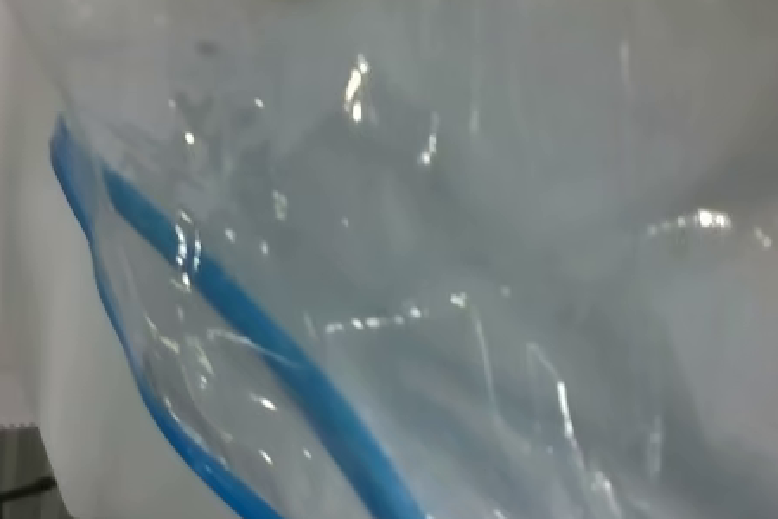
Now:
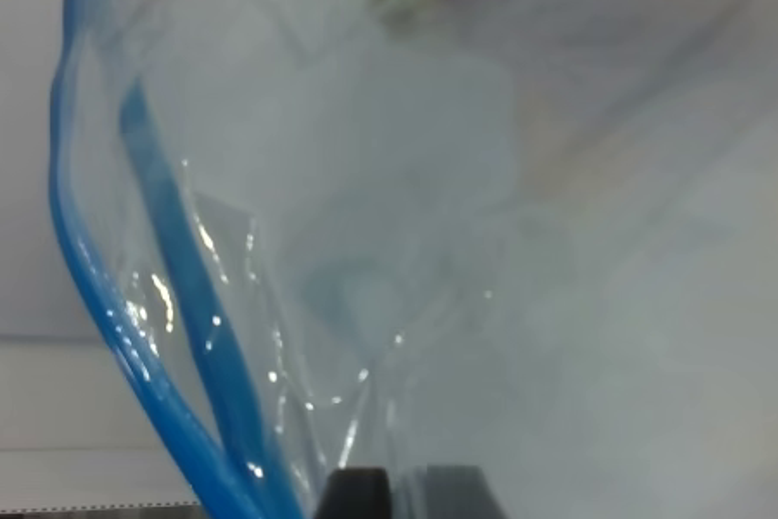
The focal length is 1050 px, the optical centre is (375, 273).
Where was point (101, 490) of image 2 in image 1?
out of view
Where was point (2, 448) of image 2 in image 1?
out of view
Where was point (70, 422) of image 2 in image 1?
out of view
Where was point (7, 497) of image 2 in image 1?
out of view
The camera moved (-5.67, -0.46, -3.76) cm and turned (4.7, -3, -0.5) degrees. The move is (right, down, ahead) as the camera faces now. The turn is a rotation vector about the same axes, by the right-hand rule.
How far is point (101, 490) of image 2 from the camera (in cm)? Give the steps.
Match in image 1: out of view, so can't triangulate
Depth by eye ≈ 147.0 cm
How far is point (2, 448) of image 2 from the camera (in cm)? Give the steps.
Match in image 1: out of view, so can't triangulate
Depth by eye ≈ 139.2 cm
